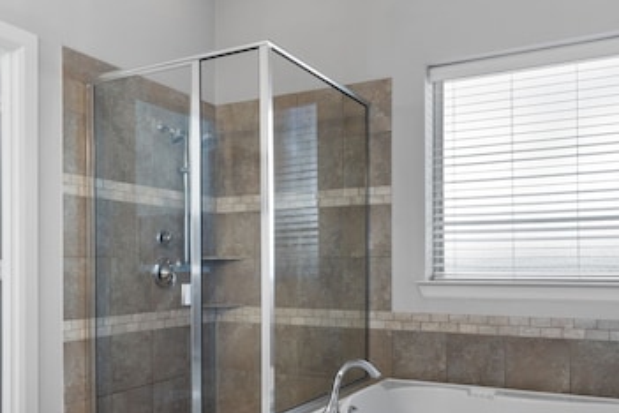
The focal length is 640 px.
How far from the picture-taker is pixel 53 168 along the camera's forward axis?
2808 millimetres

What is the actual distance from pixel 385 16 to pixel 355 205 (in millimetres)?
994

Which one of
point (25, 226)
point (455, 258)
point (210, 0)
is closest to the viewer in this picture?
point (25, 226)

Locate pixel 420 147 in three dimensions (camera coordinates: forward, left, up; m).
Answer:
(3.23, -0.55, 0.29)

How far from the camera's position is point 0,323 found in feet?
8.74

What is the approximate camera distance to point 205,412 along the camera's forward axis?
268cm

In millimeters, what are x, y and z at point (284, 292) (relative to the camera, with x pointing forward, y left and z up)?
(2709, 105, -366)

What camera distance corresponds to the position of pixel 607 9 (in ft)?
9.42

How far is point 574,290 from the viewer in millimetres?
2828

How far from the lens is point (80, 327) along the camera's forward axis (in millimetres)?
2873

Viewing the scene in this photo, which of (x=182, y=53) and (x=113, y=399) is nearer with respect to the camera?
(x=113, y=399)

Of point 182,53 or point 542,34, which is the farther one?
point 182,53

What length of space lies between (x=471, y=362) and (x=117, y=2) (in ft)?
7.98

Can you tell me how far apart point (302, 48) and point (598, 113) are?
5.18 feet

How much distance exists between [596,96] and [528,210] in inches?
23.0

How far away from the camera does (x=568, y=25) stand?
9.67 feet

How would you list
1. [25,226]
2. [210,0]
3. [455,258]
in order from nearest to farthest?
1. [25,226]
2. [455,258]
3. [210,0]

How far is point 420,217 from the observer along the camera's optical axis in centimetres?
320

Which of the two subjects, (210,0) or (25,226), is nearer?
(25,226)

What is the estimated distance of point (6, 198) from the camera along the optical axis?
8.70 feet

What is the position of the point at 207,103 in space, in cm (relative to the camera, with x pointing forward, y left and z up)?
(279, 44, 44)

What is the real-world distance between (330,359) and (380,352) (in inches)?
15.1

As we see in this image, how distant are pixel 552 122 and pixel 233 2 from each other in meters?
1.97
